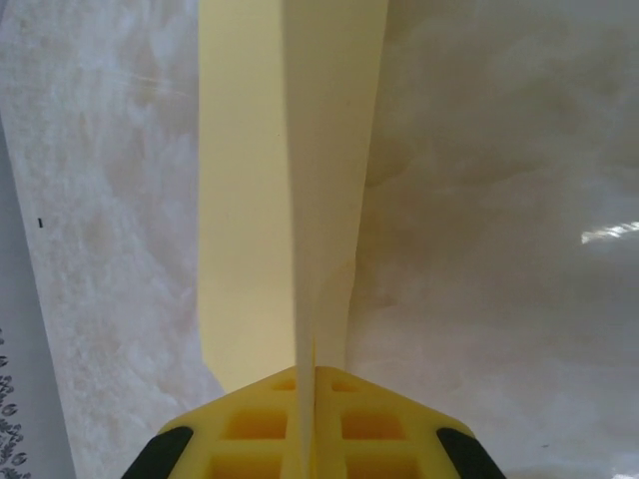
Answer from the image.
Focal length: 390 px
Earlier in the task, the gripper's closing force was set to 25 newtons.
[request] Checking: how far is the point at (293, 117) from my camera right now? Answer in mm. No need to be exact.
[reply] about 150 millimeters
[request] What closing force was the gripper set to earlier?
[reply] 25 newtons
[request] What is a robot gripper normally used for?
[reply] Grasping and holding objects
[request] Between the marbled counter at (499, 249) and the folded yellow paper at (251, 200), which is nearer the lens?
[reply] the marbled counter
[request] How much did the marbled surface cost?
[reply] Can't tell from the photo
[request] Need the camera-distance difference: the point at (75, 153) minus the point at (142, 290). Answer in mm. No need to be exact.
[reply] about 47 millimeters
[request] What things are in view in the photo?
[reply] A yellow gripper, a pale yellow folded sheet, a marbled surface and part of a grey-white item with a dark pattern at the left edge are in view.
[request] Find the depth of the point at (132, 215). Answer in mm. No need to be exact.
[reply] about 266 millimeters
